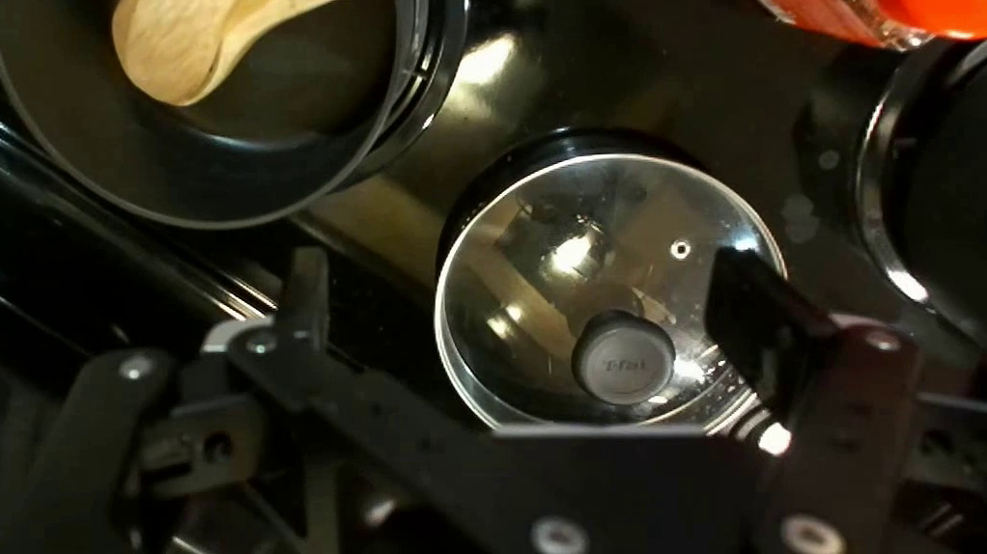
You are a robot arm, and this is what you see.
From the image, the width of the dark round knob seen at [622, 349] is estimated at 5.1 cm.
The dark round knob seen at [622, 349] appears at a camera distance of 37.1 cm.
